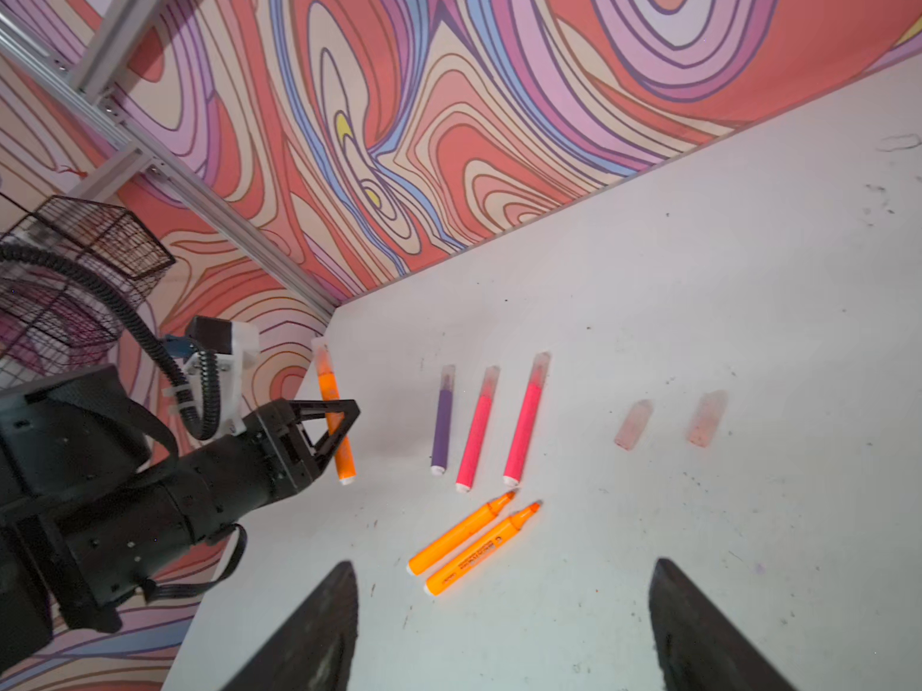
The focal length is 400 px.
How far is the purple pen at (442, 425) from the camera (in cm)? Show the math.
Real span ≈ 13.5 cm
Edge pixels: (437, 474), (450, 365)
Span in the image = √((450 − 437)² + (474 − 365)²) = 110 px
Depth = focal length × real span / span in the image = 400 × 13.5 / 110 = 49.1 cm
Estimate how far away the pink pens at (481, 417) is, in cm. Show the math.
Real span ≈ 13.7 cm
Edge pixels: (462, 491), (495, 366)
Span in the image = √((495 − 462)² + (491 − 366)²) = 129 px
Depth = focal length × real span / span in the image = 400 × 13.7 / 129 = 42.5 cm
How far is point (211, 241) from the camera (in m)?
0.71
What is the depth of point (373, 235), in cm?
72.1
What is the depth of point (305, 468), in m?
0.31
